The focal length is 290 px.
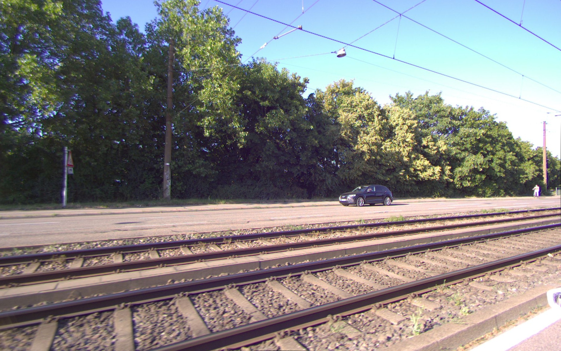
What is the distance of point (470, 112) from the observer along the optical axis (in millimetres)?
38915

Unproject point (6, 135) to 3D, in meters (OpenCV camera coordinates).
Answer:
(-15.98, -2.34, 16.65)

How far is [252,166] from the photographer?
1011 inches

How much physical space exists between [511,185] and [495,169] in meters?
6.38

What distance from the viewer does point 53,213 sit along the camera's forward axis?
47.5 feet

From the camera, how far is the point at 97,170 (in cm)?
2020

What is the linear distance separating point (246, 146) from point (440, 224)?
71.1ft

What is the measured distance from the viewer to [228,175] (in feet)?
86.1

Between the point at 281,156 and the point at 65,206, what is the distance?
49.8ft

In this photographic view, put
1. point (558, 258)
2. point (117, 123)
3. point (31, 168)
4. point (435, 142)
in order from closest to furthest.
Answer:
point (558, 258) < point (31, 168) < point (117, 123) < point (435, 142)

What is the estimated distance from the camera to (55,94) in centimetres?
1527

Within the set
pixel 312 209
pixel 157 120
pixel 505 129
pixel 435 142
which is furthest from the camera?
pixel 505 129

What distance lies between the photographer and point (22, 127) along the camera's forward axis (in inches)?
621

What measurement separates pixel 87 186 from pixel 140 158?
4004 mm

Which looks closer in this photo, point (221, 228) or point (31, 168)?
point (221, 228)

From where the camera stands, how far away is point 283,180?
2682 cm

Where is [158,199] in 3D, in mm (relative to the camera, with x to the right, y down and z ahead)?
(-8814, 1488, 20399)

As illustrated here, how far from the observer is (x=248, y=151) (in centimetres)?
3044

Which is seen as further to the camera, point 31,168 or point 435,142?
point 435,142

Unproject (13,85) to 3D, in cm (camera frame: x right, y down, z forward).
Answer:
(-1507, -494, 1612)

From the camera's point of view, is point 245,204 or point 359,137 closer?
point 245,204

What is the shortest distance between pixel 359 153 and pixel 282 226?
23.0 m

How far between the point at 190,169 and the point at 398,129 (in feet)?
75.4
